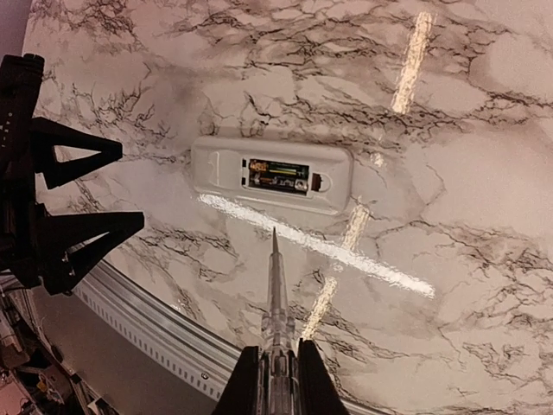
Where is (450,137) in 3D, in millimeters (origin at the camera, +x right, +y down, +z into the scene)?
(124, -47, 174)

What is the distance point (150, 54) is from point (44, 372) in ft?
8.165

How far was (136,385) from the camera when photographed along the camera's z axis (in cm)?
44.2

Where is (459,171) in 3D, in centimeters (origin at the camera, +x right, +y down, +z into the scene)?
(13.1, -2.3, 17.7)

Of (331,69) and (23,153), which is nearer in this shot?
(23,153)

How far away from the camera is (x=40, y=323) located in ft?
2.065

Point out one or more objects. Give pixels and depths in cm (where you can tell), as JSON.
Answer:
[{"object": "metal rail", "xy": [147, 320], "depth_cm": 36.0}, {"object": "remote", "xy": [216, 169], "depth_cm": 23.1}, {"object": "thin pale grey pointed stick", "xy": [276, 294]}, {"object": "dark batteries", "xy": [278, 175], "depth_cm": 21.2}]

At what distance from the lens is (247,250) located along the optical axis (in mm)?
263

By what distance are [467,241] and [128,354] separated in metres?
0.498

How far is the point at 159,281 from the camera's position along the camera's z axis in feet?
1.070

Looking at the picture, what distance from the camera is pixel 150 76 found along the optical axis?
10.29 inches

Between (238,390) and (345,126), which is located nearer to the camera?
(238,390)

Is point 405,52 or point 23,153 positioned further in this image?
point 405,52

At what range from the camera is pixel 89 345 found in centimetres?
48.5

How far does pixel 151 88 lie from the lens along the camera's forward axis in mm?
264

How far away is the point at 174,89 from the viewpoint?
254 millimetres

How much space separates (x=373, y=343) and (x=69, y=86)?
472 mm

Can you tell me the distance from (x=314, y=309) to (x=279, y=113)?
168mm
